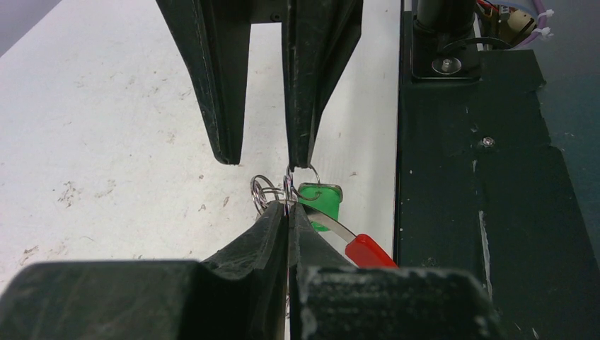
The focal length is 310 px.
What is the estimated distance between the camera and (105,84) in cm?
44.6

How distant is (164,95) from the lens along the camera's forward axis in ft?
1.328

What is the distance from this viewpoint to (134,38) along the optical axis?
0.507 metres

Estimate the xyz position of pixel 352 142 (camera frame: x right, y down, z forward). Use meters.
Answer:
(0.054, -0.031, 0.308)

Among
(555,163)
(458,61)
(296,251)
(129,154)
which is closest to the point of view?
(296,251)

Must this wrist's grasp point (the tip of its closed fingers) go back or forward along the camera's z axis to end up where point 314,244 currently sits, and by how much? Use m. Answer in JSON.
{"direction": "back", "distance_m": 0.058}

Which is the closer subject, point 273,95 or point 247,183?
point 247,183

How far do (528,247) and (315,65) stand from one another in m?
0.223

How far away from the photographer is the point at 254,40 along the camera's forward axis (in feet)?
1.436

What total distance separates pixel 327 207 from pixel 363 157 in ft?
0.480

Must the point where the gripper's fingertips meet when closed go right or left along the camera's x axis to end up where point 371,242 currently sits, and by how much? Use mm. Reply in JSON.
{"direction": "right", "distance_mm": 39}

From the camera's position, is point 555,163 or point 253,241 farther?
point 555,163

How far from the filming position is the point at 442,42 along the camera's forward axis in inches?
13.76

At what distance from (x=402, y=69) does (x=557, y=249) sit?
22.9 centimetres

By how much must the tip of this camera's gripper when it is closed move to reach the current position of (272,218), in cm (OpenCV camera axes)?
(-0.5, 0.0, -3.2)

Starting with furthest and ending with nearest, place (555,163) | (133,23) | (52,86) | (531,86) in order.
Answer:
(133,23) > (52,86) > (531,86) > (555,163)

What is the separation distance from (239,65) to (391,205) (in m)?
0.181

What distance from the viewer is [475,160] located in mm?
273

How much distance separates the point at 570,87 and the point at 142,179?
0.447m

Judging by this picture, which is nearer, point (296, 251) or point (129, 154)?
point (296, 251)

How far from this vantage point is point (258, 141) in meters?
0.331

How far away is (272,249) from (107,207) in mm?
301

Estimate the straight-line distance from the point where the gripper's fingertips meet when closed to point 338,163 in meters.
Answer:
0.156

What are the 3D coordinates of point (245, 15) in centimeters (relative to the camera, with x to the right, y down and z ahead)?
(-2.6, -7.7, 14.8)

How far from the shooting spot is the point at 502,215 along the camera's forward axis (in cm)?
24.2

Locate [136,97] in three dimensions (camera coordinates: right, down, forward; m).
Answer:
(-0.221, -0.104, 0.415)

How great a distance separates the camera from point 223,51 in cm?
12.0
